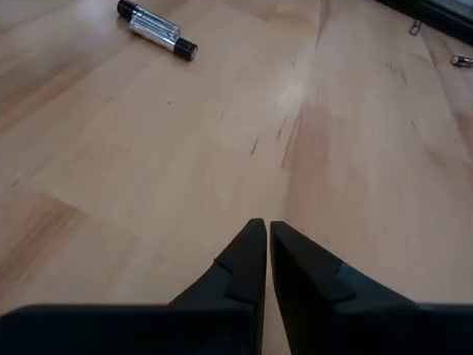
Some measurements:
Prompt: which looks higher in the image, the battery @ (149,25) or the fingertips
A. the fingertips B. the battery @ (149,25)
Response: B. the battery @ (149,25)

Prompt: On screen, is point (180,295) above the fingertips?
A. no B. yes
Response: A. no

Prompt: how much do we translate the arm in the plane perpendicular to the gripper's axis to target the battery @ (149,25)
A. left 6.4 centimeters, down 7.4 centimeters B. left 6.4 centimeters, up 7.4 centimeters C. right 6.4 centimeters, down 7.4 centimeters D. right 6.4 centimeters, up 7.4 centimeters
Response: B. left 6.4 centimeters, up 7.4 centimeters

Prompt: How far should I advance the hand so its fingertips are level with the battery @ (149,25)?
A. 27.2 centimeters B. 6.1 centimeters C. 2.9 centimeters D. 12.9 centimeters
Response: D. 12.9 centimeters

